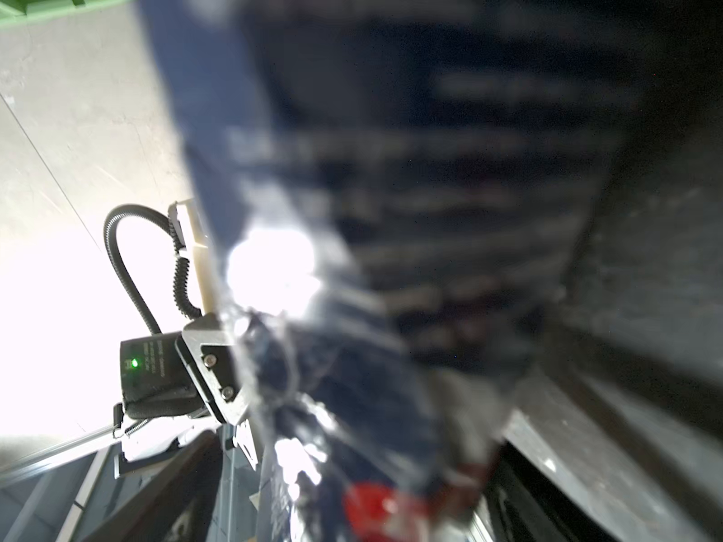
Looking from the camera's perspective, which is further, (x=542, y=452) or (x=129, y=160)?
(x=129, y=160)

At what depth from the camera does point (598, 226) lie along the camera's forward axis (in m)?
0.069

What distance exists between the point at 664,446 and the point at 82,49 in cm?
74.5

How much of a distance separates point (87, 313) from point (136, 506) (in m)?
0.777

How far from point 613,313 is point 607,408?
0.028 meters

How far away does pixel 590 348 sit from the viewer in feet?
0.269

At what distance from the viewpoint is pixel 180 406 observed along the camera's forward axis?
238mm

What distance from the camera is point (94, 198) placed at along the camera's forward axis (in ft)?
1.802

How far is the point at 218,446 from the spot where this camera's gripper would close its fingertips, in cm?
4.2

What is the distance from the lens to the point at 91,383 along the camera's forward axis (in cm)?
69.2

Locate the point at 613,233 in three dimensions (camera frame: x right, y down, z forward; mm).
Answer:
(54, -8, 67)

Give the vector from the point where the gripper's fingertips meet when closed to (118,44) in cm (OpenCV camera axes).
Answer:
(-39.1, -39.3, 38.6)

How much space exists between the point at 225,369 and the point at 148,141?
0.545 meters

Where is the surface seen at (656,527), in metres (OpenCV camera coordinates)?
(0.076, 0.061, 0.080)

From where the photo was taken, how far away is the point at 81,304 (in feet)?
2.020

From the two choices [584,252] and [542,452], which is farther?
[542,452]

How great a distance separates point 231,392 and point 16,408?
0.872m

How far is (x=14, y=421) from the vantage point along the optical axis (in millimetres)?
673

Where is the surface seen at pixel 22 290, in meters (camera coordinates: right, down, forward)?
(-0.657, 0.035, 0.570)

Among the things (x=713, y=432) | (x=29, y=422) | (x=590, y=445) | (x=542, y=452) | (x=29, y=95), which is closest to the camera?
(x=713, y=432)

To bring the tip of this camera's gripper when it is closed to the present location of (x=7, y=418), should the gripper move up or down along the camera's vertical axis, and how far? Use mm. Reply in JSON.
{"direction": "down", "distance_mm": 262}

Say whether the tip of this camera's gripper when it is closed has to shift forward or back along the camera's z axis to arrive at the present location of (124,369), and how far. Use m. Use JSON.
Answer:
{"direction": "forward", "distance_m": 0.133}

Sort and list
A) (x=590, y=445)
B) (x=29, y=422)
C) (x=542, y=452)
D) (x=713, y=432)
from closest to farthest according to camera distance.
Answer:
(x=713, y=432) < (x=590, y=445) < (x=542, y=452) < (x=29, y=422)

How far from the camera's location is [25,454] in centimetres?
71.3

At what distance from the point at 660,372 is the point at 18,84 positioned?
2.549 feet

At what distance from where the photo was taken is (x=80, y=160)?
1.711 ft

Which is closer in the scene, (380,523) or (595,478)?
(380,523)
